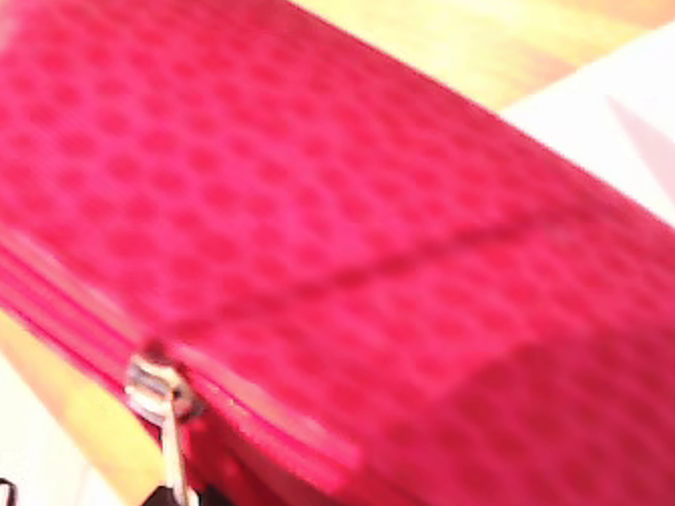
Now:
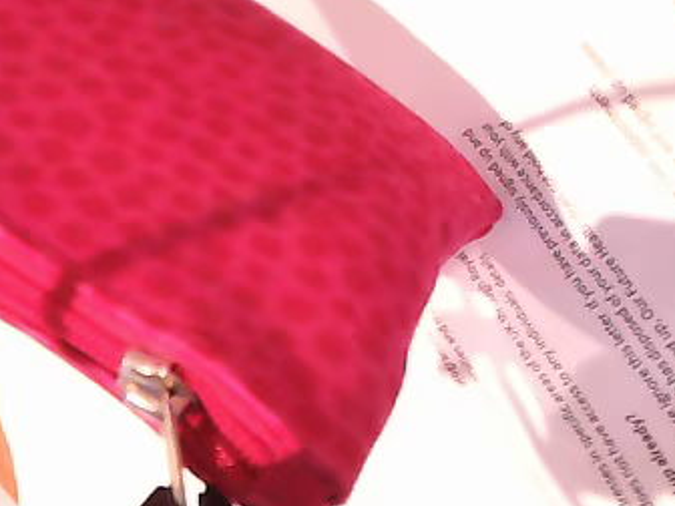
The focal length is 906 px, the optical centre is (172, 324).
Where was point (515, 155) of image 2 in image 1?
out of view
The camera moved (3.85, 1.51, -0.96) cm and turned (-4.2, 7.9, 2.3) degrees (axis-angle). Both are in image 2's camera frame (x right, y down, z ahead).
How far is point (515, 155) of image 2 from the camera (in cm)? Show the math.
Match in image 1: out of view, so can't triangulate
Estimated depth ~ 22.9 cm
